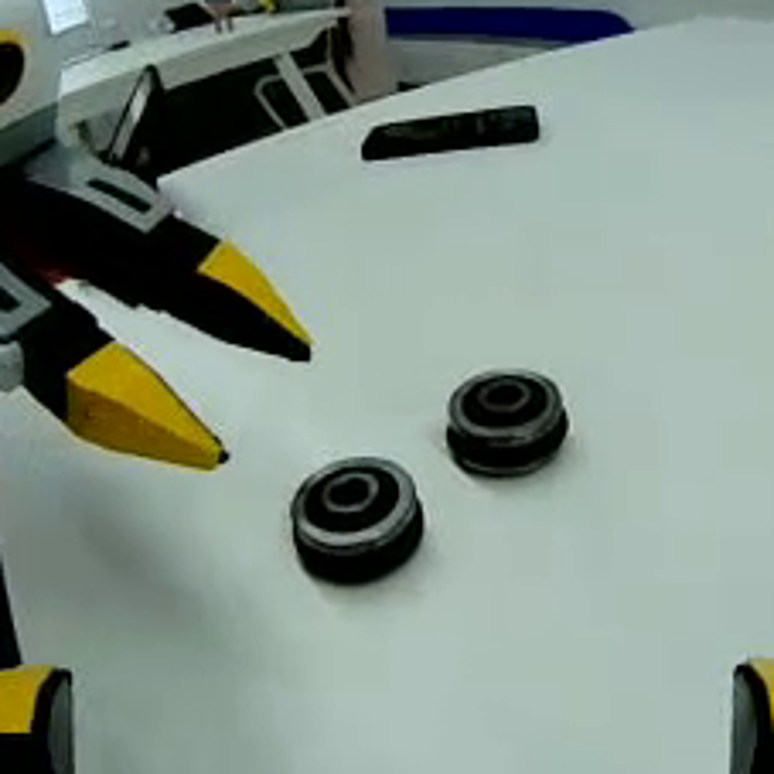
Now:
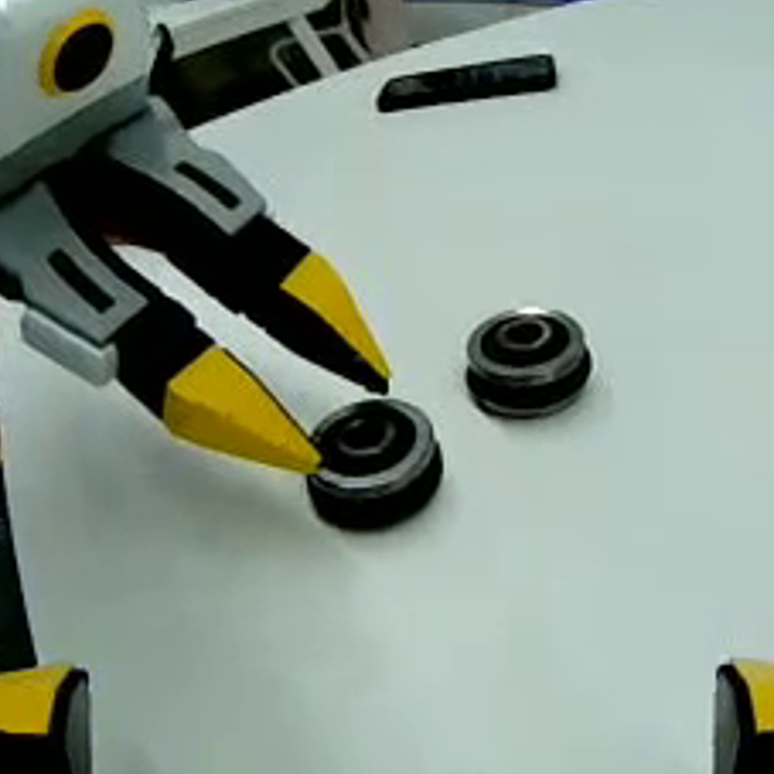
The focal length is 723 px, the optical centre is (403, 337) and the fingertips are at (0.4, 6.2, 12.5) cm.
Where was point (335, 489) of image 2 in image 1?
[321, 545]
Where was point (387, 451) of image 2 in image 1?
[370, 509]
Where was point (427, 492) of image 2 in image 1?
[409, 547]
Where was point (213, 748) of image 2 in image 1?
out of view
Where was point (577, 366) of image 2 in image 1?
[556, 426]
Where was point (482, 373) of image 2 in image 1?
[463, 433]
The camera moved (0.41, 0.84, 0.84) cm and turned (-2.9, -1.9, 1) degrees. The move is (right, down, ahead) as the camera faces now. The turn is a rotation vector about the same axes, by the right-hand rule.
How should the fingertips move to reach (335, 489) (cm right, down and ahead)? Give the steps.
In image 1: (321, 545)
Lens distortion: too large to triangulate
Estimated depth ≈ 21.3 cm
Right of the camera = (x - centre x) * depth / focal length = (335 - 403) * 21.3 / 723 = -2.0 cm
Down from the camera = (y - centre y) * depth / focal length = (489 - 337) * 21.3 / 723 = 4.5 cm
Offset = (right, down, depth) - fingertips = (-2.0, 4.5, 21.3) - (0.4, 6.2, 12.5) = (-2.4, -1.7, 8.8) cm
Between the fingers? no
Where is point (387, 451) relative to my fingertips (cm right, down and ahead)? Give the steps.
In image 1: (370, 509)
Lens distortion: too large to triangulate
Estimated depth ≈ 21.7 cm
Right of the camera = (x - centre x) * depth / focal length = (387 - 403) * 21.7 / 723 = -0.5 cm
Down from the camera = (y - centre y) * depth / focal length = (451 - 337) * 21.7 / 723 = 3.4 cm
Offset = (right, down, depth) - fingertips = (-0.5, 3.4, 21.7) - (0.4, 6.2, 12.5) = (-0.9, -2.8, 9.2) cm
Between the fingers? no
